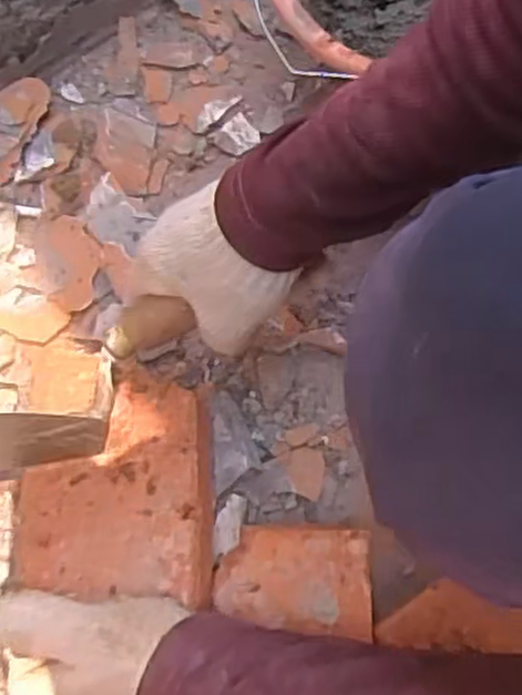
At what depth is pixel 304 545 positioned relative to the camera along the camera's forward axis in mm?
482

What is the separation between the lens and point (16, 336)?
1.881ft

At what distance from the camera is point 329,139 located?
0.339 metres

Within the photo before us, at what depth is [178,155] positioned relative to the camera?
583 mm

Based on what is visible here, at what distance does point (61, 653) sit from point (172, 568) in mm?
65

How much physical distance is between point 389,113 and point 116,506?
28.2 centimetres

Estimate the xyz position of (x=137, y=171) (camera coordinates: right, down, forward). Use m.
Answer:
(-0.091, -0.136, 0.580)

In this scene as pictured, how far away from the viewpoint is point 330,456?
547 mm

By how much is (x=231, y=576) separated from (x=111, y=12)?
0.414 metres

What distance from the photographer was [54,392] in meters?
0.515

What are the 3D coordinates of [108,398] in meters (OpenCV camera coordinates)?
(-0.081, 0.023, 0.444)

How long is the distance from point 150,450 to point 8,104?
28.4 cm

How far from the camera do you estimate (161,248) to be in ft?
1.346

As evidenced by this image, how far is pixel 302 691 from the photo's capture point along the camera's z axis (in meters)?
0.381

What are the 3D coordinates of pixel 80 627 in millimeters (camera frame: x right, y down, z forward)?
(-87, 134, 433)

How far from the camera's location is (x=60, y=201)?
23.14 inches

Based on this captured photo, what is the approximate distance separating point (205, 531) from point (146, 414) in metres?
0.079

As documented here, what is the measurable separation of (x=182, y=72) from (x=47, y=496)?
12.67 inches
